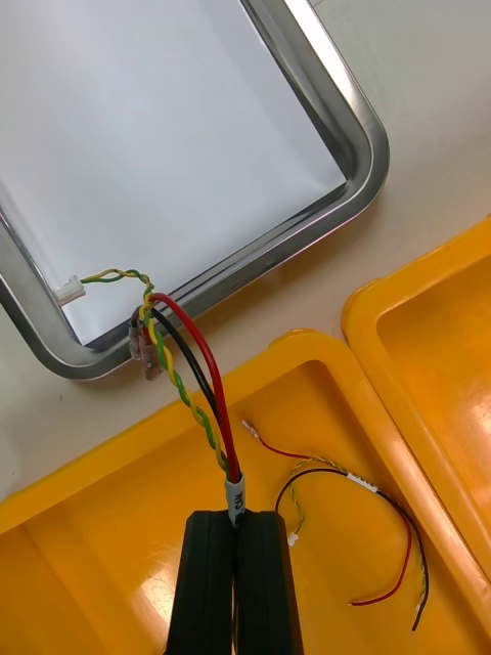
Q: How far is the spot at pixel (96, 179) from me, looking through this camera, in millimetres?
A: 276
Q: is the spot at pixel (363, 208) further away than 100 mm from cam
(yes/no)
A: yes
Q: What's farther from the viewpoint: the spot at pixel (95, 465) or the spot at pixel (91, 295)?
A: spot at pixel (91, 295)
